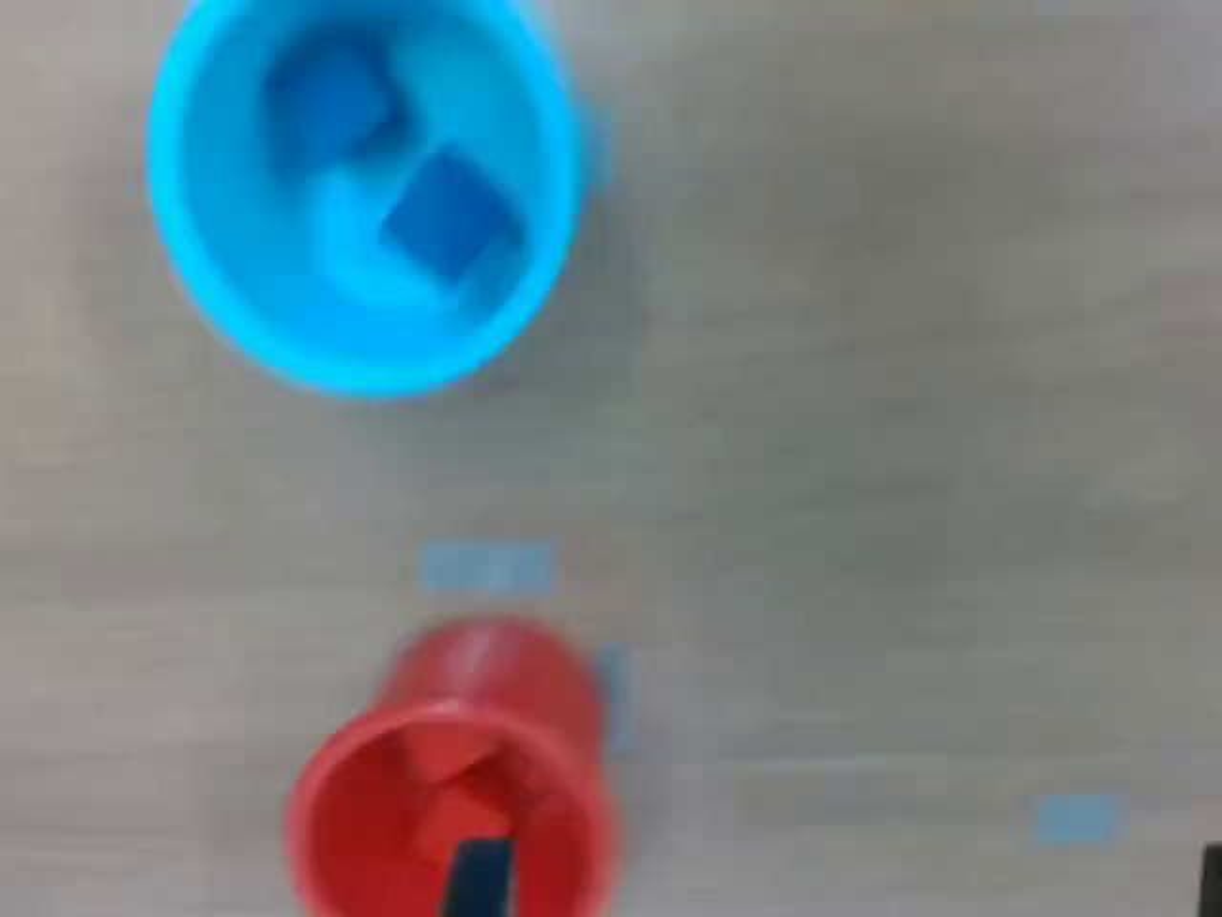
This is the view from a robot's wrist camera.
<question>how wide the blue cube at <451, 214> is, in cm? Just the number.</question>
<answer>2.7</answer>
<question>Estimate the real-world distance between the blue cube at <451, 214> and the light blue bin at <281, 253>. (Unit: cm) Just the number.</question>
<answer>4.9</answer>
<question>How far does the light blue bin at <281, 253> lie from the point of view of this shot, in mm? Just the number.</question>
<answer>324</answer>
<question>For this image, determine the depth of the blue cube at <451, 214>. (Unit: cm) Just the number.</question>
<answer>31.7</answer>
